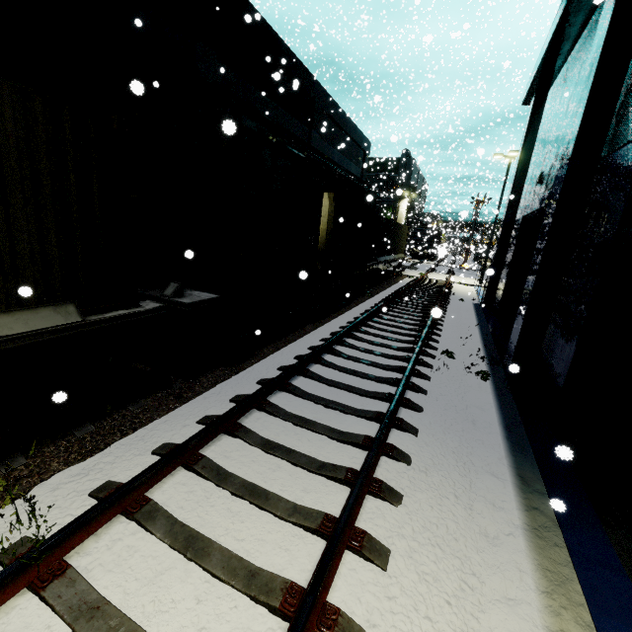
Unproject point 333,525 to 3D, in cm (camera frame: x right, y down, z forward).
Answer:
(17, 211, 317)

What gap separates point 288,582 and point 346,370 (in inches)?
179

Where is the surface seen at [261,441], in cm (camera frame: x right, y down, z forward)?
(-77, 176, 441)

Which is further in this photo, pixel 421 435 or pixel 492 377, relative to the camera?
pixel 492 377

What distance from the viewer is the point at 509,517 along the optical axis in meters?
3.81

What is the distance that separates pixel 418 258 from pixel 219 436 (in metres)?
55.6

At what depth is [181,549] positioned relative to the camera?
2.88m

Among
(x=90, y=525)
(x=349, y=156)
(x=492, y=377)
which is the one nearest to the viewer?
(x=90, y=525)

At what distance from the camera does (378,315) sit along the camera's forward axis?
11953mm

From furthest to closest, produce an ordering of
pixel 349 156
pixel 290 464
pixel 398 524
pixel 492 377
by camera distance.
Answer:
pixel 349 156 → pixel 492 377 → pixel 290 464 → pixel 398 524

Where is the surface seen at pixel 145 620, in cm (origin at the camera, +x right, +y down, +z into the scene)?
(-128, 229, 238)

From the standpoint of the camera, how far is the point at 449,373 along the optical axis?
7695mm

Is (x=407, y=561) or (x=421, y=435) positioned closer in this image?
(x=407, y=561)

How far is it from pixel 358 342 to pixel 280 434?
4.85 metres

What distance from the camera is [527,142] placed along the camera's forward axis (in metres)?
14.7

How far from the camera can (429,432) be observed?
518 centimetres

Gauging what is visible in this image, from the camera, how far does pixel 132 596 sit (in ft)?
8.29

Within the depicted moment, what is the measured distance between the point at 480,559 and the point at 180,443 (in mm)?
3642

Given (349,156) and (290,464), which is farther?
(349,156)

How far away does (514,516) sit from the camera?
3.83 m

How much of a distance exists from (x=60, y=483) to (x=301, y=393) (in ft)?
11.4

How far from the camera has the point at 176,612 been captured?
2463 millimetres

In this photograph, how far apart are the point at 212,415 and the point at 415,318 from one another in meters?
9.68
